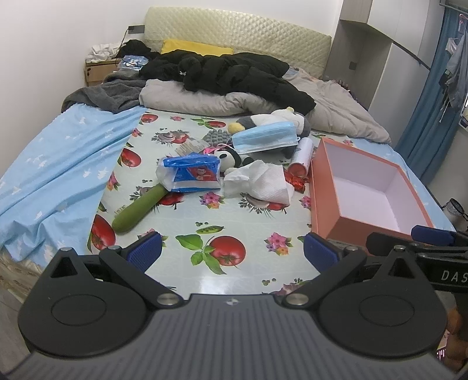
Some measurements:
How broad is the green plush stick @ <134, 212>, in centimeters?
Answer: 3.6cm
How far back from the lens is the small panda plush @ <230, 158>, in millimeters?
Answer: 554mm
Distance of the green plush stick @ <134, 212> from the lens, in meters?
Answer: 0.399m
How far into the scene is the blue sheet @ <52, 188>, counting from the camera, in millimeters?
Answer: 401mm
